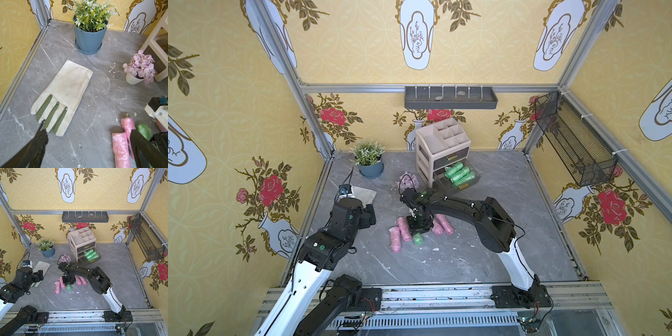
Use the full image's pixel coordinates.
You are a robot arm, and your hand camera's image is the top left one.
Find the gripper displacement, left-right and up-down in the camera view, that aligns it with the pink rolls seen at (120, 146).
Translate 9.0 cm right and 18.3 cm down.
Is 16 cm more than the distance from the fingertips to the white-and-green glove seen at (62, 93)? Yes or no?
no
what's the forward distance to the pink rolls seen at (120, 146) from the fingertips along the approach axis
The pink rolls seen at (120, 146): 9.5 cm.
